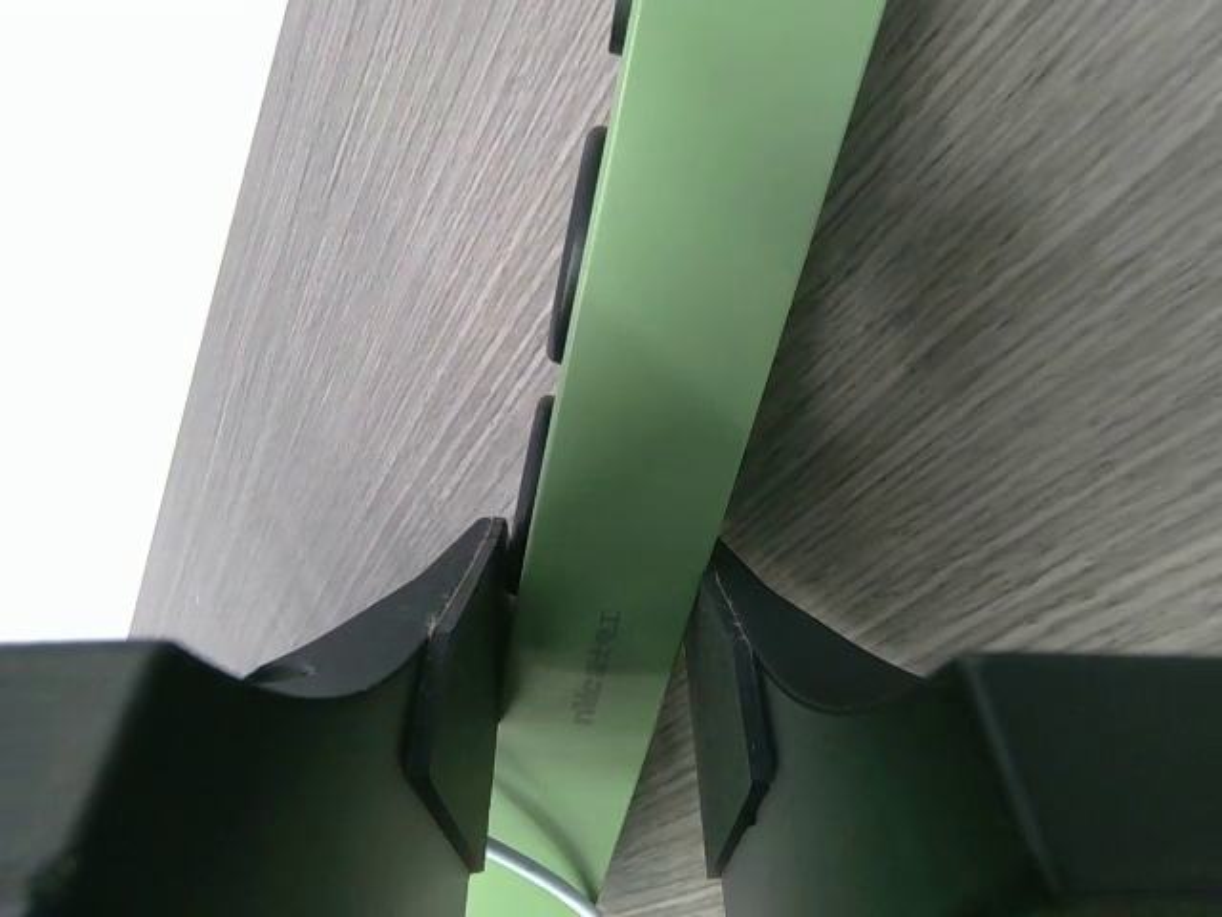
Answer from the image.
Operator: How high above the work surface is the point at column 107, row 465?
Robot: It's 1.1 inches up.
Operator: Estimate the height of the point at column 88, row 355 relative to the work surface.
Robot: Its height is 1.6 inches.
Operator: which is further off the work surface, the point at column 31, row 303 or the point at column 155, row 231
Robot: It's the point at column 31, row 303.
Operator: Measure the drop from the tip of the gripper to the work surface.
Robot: I'd estimate 0.9 inches.
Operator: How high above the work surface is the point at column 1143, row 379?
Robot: It's 0.0 inches up.
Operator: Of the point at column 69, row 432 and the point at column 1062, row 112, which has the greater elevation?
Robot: It's the point at column 69, row 432.
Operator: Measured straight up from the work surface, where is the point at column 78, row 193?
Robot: Its height is 1.9 inches.
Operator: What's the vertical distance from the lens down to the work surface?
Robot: The camera is at 4.9 inches.
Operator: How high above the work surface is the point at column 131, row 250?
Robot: Its height is 1.2 inches.
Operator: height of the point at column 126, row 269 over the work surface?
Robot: It's 1.2 inches up.
